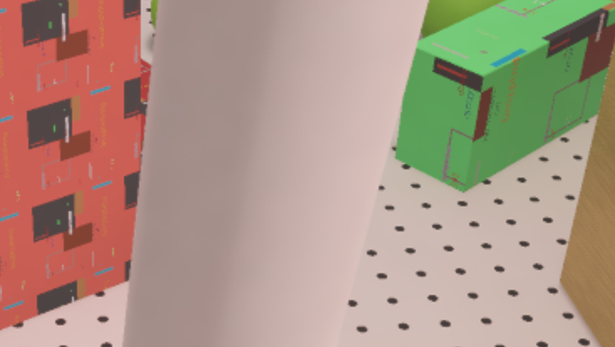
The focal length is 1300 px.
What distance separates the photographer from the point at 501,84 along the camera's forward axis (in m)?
0.862

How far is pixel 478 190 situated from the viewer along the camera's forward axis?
890 millimetres

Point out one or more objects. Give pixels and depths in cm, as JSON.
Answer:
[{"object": "box", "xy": [505, 82], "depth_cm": 86.4}]

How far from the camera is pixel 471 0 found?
1005 mm

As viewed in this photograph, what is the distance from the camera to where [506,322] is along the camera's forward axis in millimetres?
768

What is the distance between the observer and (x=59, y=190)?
0.705m
